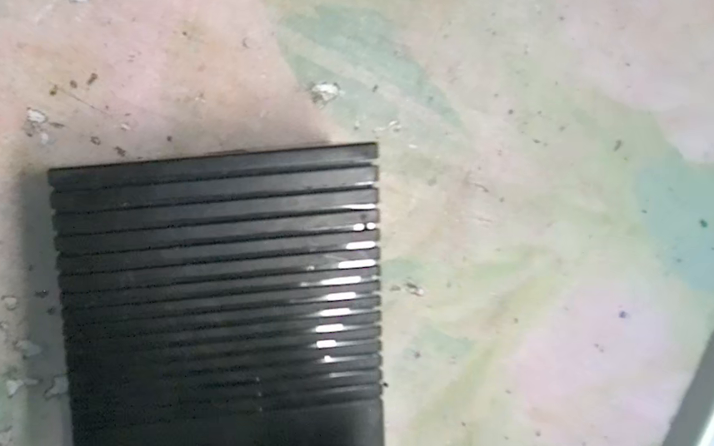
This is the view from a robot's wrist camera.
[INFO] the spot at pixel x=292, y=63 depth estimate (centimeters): 13.9
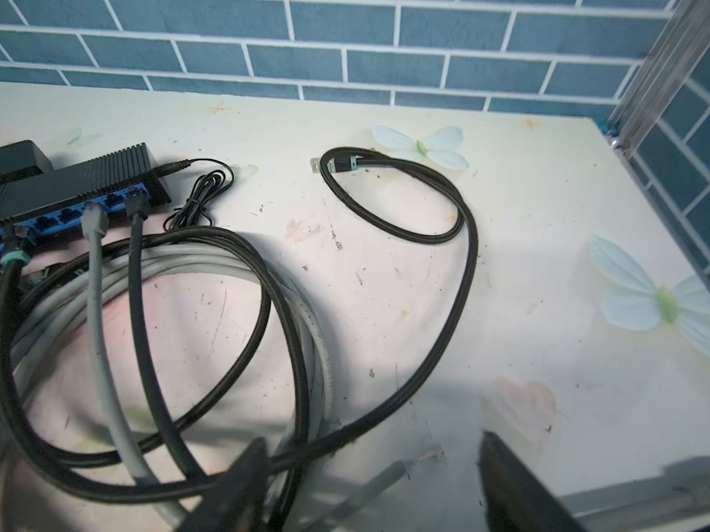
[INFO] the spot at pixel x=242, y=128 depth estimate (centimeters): 35.7
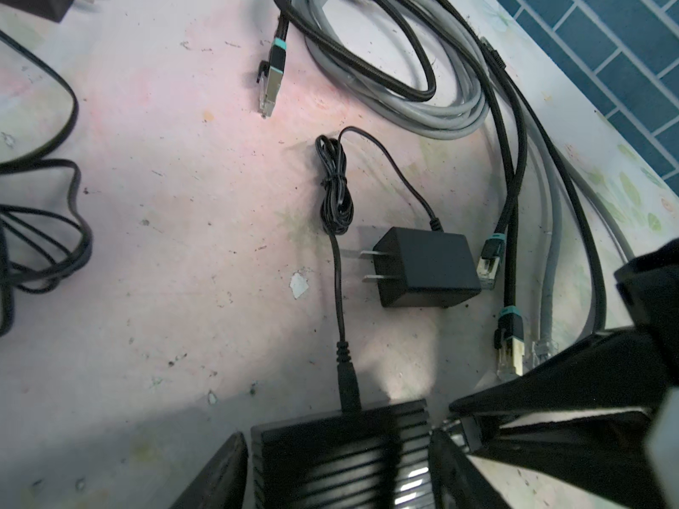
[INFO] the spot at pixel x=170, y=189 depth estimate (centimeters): 14.1
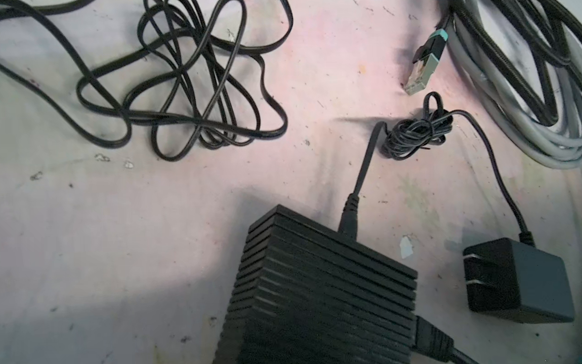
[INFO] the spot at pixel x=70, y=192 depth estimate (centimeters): 10.2
